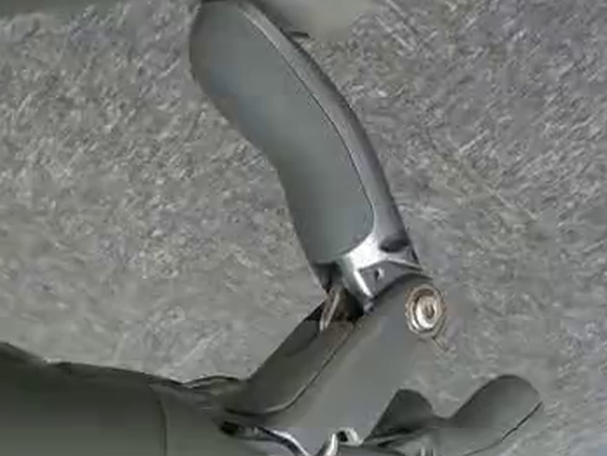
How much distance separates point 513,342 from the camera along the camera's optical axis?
1026mm

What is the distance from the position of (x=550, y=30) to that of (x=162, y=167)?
48.2 cm

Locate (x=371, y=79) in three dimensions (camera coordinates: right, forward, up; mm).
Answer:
(74, 796, 156)

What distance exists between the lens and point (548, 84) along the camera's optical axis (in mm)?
744

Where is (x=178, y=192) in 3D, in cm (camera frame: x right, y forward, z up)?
(-15.2, 96.7, 4.3)

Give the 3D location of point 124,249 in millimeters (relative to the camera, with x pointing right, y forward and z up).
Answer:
(-240, 1063, -31)

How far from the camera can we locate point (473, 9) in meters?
0.711

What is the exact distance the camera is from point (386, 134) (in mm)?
839

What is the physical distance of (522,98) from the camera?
762mm

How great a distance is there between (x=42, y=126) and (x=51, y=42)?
4.84 inches

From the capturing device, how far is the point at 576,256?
2.922ft

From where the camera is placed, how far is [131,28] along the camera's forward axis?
819 mm

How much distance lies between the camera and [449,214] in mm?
897

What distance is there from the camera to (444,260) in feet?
3.120
